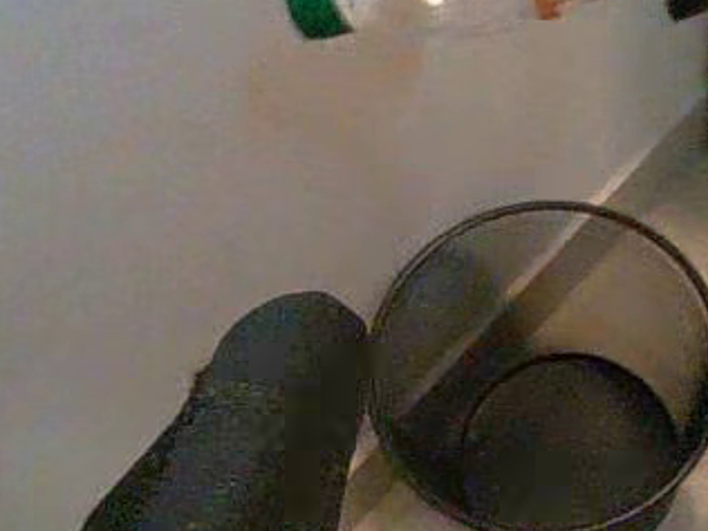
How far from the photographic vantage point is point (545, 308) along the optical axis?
83.3 cm

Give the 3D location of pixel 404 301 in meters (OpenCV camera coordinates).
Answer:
(0.041, 0.028, 0.728)

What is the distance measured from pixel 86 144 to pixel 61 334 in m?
0.11

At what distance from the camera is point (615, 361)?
821mm

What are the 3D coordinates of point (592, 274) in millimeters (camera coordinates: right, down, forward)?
(214, 8, 805)

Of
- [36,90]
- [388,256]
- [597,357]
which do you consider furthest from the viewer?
[597,357]

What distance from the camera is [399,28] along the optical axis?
335 mm

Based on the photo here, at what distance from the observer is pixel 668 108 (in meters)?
0.88

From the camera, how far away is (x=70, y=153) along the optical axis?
441 millimetres

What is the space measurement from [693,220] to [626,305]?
0.13 metres

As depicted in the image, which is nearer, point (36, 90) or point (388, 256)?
point (36, 90)

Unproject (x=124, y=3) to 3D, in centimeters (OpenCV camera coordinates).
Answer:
(-9.9, -11.5, 41.6)

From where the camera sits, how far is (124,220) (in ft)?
1.58

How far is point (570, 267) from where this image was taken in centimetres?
81.4

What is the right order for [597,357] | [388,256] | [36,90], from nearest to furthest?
1. [36,90]
2. [388,256]
3. [597,357]

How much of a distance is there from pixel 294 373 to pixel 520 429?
30.44 inches

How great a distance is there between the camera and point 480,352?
827 millimetres

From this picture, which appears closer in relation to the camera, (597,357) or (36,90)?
(36,90)

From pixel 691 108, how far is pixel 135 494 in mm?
900

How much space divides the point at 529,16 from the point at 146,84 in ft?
0.67

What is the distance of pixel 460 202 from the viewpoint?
713 mm

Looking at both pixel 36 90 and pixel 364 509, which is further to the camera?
pixel 364 509

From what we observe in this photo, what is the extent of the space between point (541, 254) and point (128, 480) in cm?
76.4
